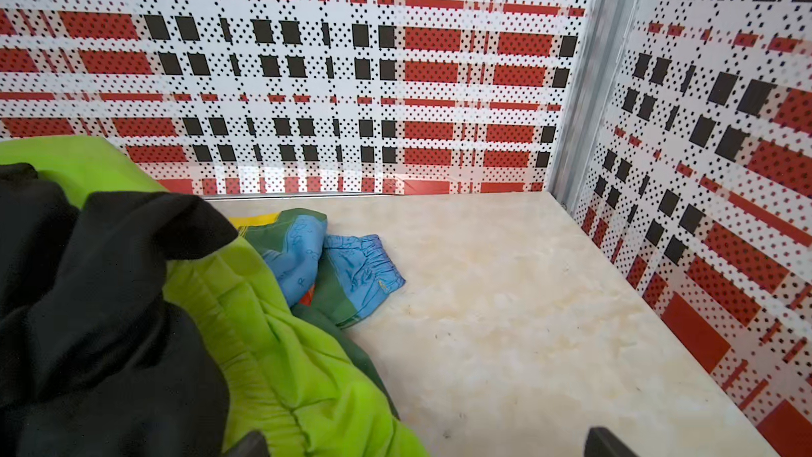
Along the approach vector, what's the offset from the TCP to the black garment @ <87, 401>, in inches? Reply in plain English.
The forward distance from the fingertips along the approach axis to the black garment @ <87, 401> is 0.3 in.

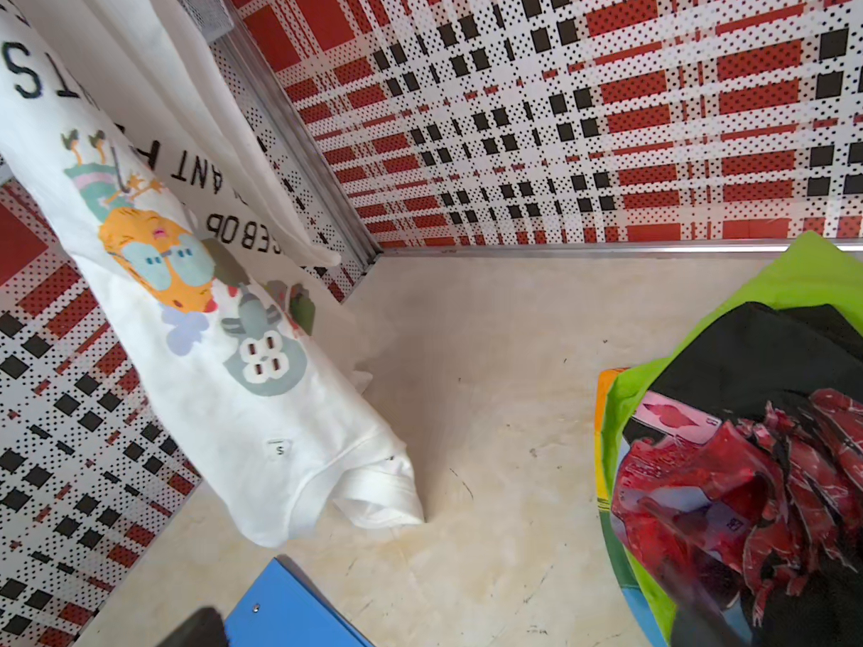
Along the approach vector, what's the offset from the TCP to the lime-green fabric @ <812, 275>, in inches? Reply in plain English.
The forward distance from the fingertips along the approach axis to the lime-green fabric @ <812, 275> is 9.9 in.

